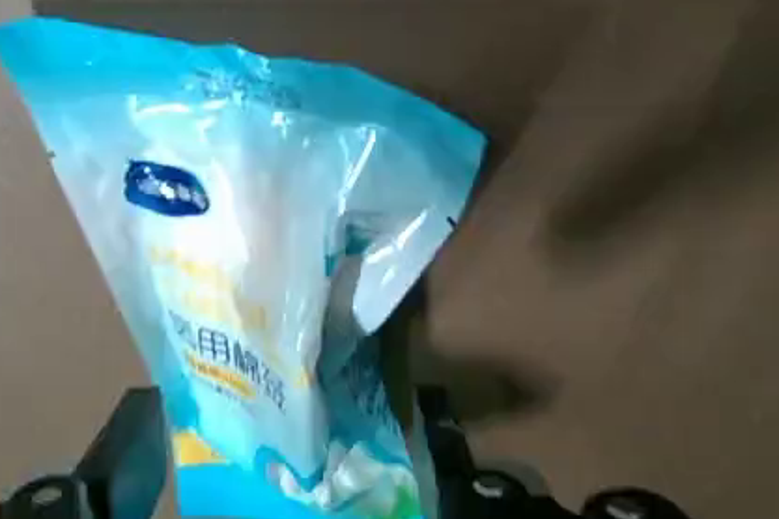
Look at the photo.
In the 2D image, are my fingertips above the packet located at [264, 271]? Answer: No.
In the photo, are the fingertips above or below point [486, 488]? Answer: In the photo, the fingertips are above point [486, 488].
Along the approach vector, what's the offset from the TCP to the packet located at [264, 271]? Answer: 0.009 m or so.
